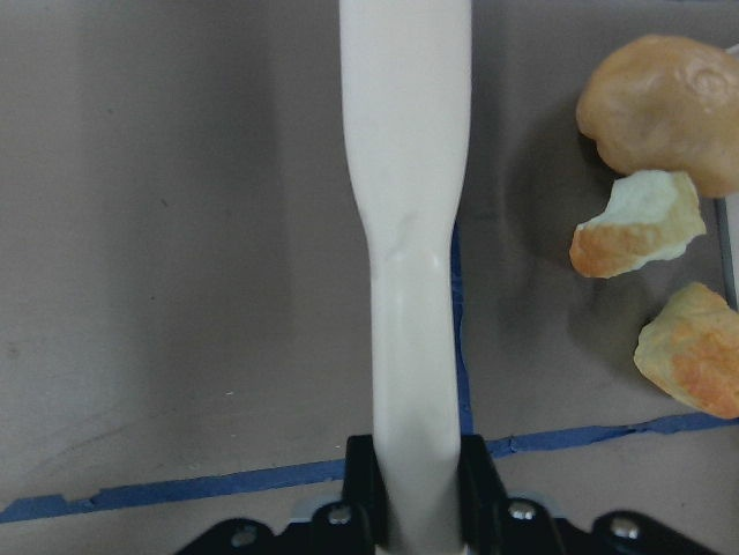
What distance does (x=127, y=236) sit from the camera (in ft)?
0.82

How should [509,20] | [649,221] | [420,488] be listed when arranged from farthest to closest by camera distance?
[509,20], [649,221], [420,488]

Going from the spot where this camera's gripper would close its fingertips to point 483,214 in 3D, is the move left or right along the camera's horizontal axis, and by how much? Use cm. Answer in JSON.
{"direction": "right", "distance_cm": 4.4}

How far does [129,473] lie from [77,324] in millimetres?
73

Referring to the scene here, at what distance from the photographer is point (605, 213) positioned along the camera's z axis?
0.26 metres

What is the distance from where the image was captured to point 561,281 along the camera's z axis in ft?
0.92

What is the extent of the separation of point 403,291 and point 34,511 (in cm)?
21.6

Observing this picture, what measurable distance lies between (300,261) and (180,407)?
0.292 ft

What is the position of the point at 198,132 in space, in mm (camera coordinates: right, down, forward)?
(-83, -70, 254)

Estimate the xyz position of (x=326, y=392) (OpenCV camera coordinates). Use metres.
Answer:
(-0.023, 0.055, 0.263)

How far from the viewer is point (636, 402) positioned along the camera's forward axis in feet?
0.94

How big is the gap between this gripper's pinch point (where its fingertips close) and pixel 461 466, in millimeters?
21

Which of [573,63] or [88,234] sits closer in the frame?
[88,234]

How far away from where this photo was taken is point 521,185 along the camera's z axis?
0.910ft

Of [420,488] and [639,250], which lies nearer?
[420,488]

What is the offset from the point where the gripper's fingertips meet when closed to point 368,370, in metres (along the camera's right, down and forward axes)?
(-0.014, -0.012, 0.105)

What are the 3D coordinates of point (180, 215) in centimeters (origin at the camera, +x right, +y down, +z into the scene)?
(-9.0, -3.0, 25.3)

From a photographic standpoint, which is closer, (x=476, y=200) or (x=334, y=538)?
(x=334, y=538)

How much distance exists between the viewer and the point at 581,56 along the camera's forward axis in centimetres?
28.2

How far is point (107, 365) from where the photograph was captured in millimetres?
248

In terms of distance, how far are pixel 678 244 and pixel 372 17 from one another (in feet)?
0.56

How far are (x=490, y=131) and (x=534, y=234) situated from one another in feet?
0.19

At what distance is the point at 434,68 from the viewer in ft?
0.49

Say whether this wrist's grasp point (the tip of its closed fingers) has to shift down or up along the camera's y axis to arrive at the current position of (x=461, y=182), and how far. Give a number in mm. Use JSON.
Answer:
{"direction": "up", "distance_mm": 86}

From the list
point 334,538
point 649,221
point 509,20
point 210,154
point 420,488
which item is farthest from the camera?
point 509,20

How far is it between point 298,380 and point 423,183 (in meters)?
0.14

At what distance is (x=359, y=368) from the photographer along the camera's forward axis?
10.43 inches
